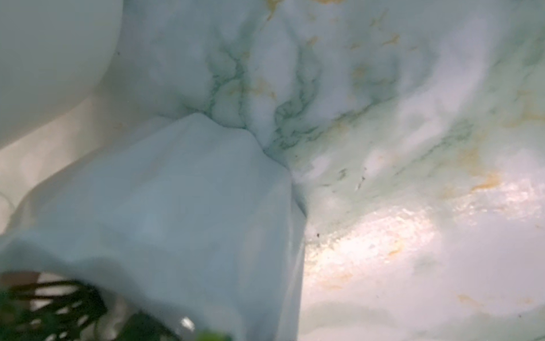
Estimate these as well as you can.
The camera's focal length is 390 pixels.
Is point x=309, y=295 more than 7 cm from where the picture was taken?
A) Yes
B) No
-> A
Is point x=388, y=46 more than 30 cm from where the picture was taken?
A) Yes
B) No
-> B
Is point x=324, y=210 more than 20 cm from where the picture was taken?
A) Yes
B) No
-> B
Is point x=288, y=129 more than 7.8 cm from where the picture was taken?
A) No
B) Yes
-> B
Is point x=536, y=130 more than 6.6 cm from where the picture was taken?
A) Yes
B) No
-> A
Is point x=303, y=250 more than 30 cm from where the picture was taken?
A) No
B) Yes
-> A
